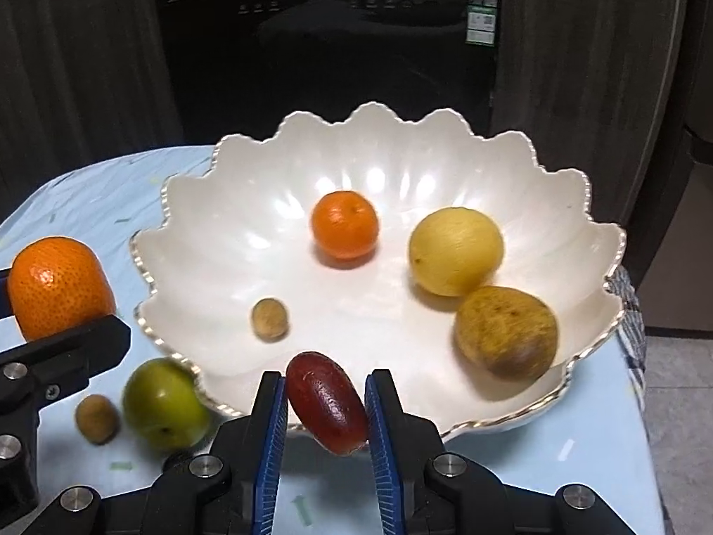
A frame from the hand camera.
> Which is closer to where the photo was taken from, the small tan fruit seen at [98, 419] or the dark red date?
Pretty sure it's the dark red date.
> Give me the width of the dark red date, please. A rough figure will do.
I'd estimate 2 centimetres.
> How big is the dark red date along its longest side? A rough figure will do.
around 3 centimetres
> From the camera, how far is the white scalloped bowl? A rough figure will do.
Maybe 30 centimetres.
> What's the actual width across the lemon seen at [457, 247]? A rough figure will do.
6 centimetres or so.
